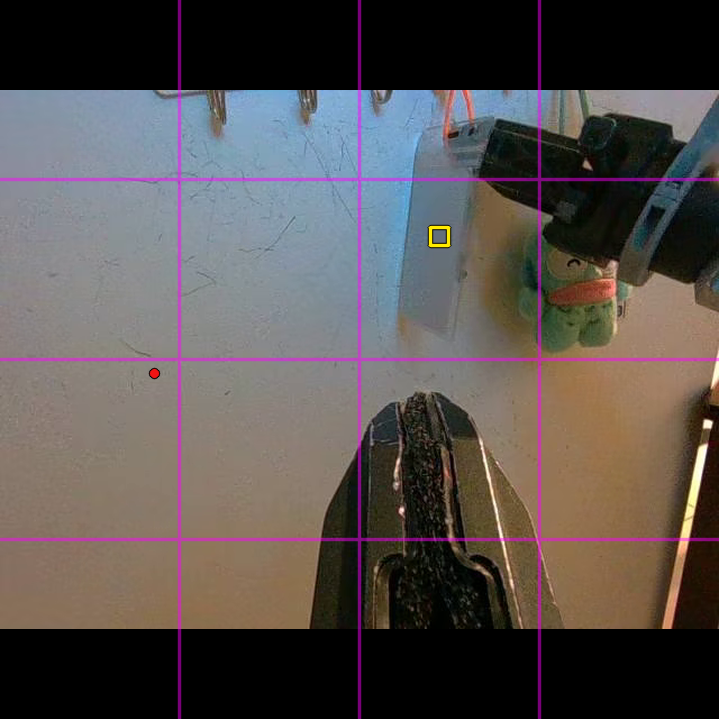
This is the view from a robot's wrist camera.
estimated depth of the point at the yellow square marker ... 241 millimetres.
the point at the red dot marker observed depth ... 209 millimetres.
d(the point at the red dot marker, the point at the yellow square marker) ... 156 millimetres.
